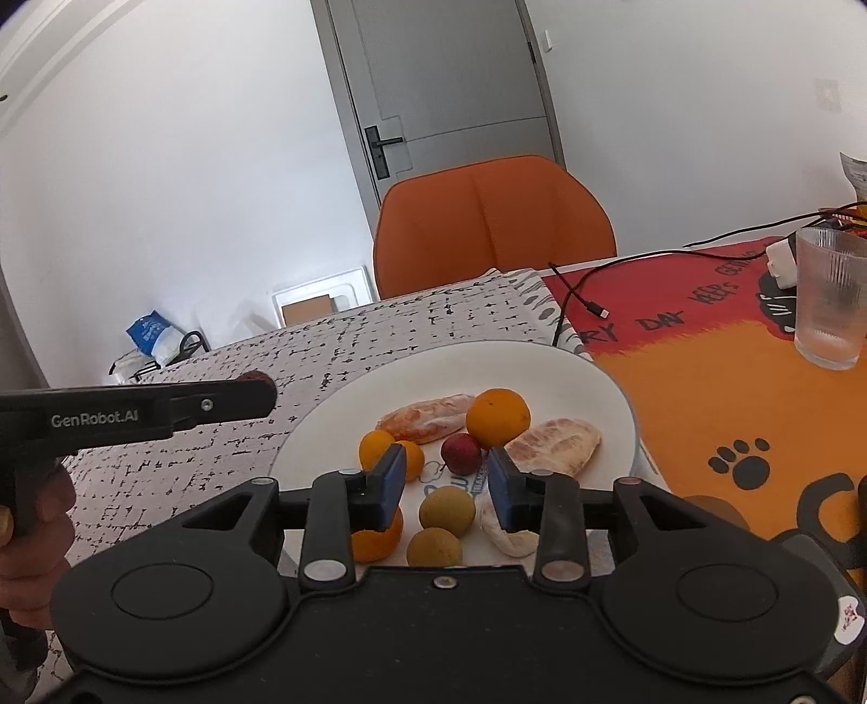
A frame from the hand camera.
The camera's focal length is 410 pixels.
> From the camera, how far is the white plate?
approx. 239 mm
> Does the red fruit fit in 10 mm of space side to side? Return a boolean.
false
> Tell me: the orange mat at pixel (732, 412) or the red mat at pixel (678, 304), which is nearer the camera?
the orange mat
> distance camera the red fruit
approx. 220 mm
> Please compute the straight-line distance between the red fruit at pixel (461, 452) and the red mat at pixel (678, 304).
approx. 298 mm
